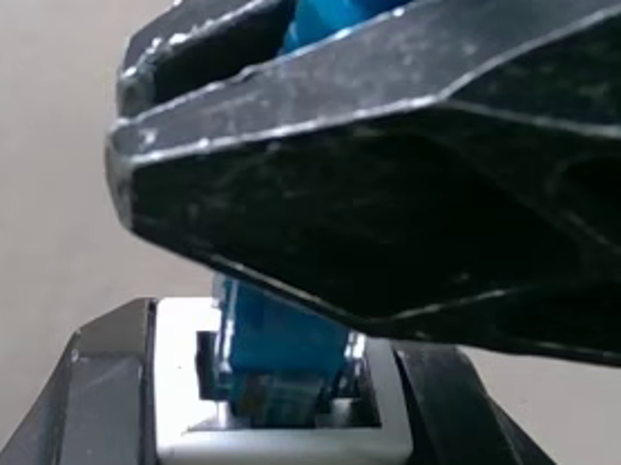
the surface at [190, 88] camera range: 6.3 cm.
pixel of the blue plug: [280, 352]
